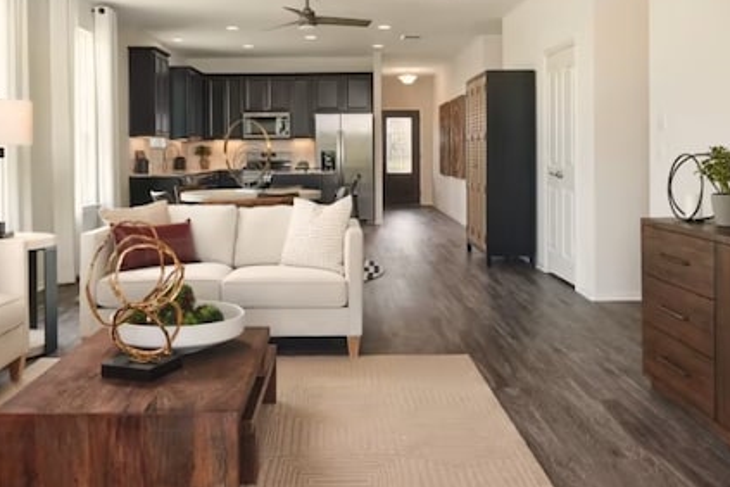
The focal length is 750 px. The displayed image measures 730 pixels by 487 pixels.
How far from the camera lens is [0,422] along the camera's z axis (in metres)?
2.07

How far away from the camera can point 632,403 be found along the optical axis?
3.58 meters

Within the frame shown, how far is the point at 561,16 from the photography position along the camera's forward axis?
21.7ft

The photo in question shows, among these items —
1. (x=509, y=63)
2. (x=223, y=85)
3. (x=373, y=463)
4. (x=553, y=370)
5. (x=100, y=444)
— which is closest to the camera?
(x=100, y=444)

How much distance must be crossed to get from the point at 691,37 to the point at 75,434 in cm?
370

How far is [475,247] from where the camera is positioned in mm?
8856

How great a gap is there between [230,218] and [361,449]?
2286 millimetres

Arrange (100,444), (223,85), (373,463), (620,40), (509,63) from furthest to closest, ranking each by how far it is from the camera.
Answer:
1. (223,85)
2. (509,63)
3. (620,40)
4. (373,463)
5. (100,444)

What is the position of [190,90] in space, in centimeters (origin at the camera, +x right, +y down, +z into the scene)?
(-261, -228, 1102)

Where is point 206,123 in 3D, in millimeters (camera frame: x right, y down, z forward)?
(-2579, -1947, 12004)

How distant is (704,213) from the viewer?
14.0 ft

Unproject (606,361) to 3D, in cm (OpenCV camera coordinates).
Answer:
(130, 64, 428)

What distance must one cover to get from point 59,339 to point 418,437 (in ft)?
8.58

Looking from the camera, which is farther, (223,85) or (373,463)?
(223,85)

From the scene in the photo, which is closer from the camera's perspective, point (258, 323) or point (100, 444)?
point (100, 444)

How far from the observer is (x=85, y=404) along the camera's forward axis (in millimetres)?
2162

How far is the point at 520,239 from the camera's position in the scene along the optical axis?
7.75 m

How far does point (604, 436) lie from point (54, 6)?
5529 millimetres

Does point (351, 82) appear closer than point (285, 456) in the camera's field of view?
No

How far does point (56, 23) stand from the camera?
624 cm

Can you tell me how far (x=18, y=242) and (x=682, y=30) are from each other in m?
3.74

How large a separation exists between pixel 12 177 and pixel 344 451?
12.1 feet

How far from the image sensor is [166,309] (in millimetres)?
2637
